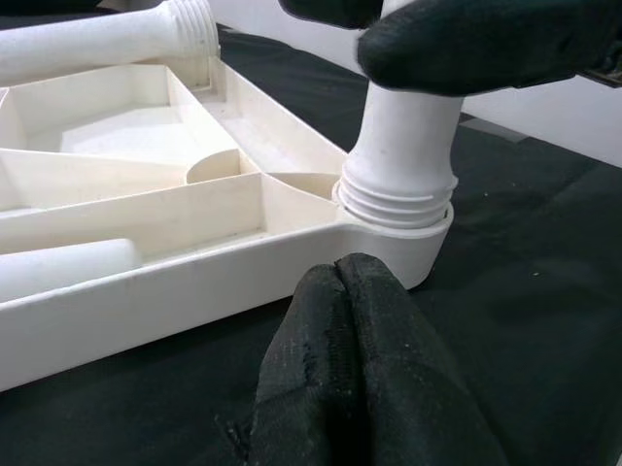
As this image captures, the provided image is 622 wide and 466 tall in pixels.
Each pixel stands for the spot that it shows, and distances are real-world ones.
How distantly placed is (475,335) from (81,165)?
21.8cm

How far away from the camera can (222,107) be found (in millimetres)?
384

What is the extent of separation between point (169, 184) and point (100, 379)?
0.103 m

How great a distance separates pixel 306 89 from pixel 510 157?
0.784ft

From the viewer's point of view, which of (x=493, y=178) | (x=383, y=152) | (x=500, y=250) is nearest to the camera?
(x=383, y=152)

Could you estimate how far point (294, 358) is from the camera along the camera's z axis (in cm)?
6.2

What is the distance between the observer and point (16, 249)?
0.166 m

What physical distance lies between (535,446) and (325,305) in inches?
4.95

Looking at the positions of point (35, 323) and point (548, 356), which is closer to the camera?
point (35, 323)

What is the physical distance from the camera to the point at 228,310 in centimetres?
16.5

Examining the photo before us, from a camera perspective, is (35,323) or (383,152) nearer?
(35,323)

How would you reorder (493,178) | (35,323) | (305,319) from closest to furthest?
(305,319) → (35,323) → (493,178)

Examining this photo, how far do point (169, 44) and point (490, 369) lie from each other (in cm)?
36.0

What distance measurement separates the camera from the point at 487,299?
20.0 cm

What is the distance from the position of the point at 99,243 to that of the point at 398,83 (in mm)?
132

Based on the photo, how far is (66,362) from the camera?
14.2cm

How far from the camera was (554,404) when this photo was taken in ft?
0.514

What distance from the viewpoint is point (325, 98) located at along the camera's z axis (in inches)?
17.26

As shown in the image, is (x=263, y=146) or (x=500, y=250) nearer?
(x=500, y=250)

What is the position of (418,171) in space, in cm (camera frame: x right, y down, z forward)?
(4.3, -2.6, 16.1)

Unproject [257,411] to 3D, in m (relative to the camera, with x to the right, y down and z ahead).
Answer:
(-0.009, 0.028, 0.061)

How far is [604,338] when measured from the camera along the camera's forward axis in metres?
0.186

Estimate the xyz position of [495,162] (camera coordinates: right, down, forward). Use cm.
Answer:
(15.9, -6.3, 34.3)
